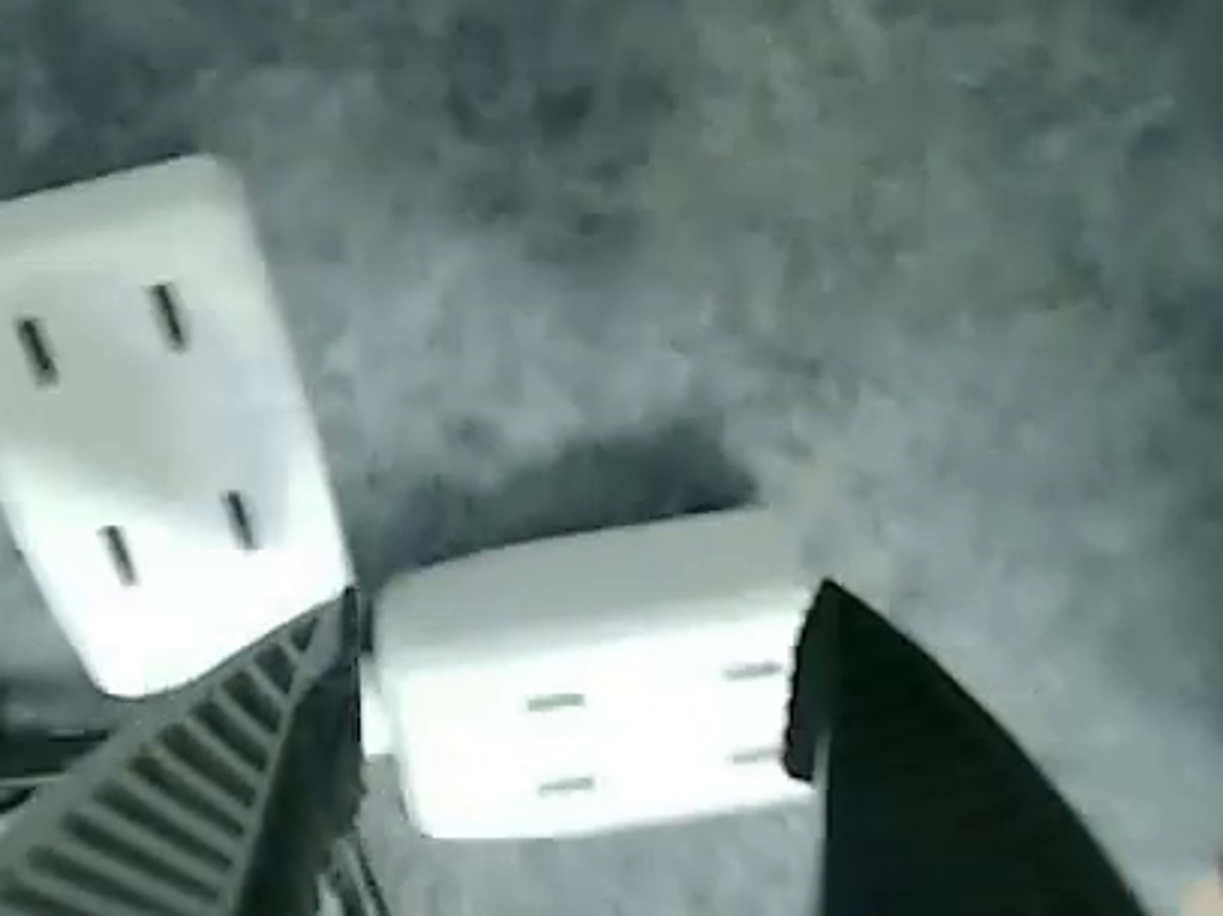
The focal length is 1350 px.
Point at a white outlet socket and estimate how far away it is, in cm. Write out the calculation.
Location: (581, 704)
Edge pixels: (570, 537), (616, 831)
Span in the image = sqrt((616 - 570)^2 + (831 - 537)^2) = 298 px
Real span ≈ 3.8 cm
Distance = focal length * real span / span in the image = 1350 * 3.8 / 298 = 17.2 cm
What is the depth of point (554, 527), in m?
0.16
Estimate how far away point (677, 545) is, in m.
0.16
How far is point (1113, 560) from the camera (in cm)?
17.9
